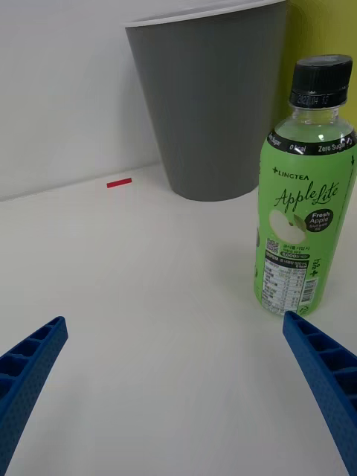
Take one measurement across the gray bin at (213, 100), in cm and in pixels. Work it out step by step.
Physical span ≈ 28.1 cm
Opposite edges: (204, 6), (248, 192)
Apparent span = sqrt((248 - 204)^2 + (192 - 6)^2) = 191 px
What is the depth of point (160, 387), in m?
0.23
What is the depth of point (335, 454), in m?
0.18
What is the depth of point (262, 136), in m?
0.40
